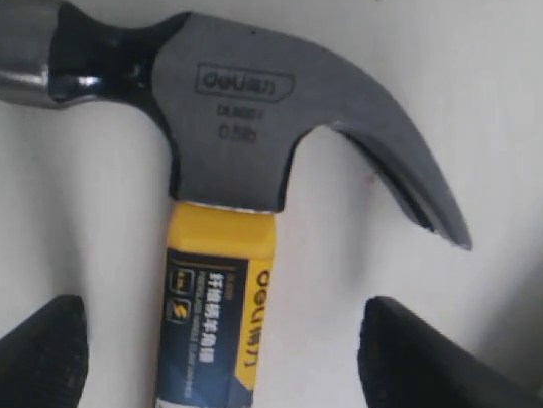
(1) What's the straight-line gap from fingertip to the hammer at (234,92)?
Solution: Estimated at 5.7 centimeters.
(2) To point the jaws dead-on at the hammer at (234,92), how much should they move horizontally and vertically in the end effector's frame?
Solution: You'd move 0.1 centimeters right and 5.7 centimeters up.
